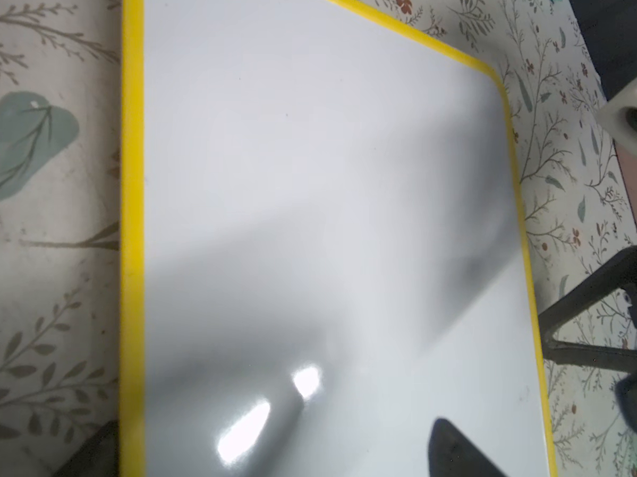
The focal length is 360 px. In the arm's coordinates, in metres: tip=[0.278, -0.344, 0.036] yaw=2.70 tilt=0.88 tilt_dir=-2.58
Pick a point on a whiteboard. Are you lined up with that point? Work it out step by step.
Whiteboard: at (330, 314)
Spot straight below the gripper: (238, 422)
Offset right in the picture ≈ 0.033 m
Offset up in the picture ≈ 0.031 m
Picture right, in the arm's axes = (cos(yaw), sin(yaw)) = (cos(2.70), sin(2.70)) = (-0.904, 0.427)
Picture up, in the arm's axes = (-sin(yaw), cos(yaw)) = (-0.427, -0.904)
Move = offset right × picture right + offset up × picture up = 0.033 × (-0.904, 0.427) + 0.031 × (-0.427, -0.904) = (-0.043, -0.014) m
Target = tip + move = (0.278, -0.344) + (-0.043, -0.014) = (0.235, -0.358) m
Length of the move = √((-0.043)² + (-0.014)²) = 0.045 m
Lined up (within 0.02 m)? 0.045 ≥ 0.02, so no
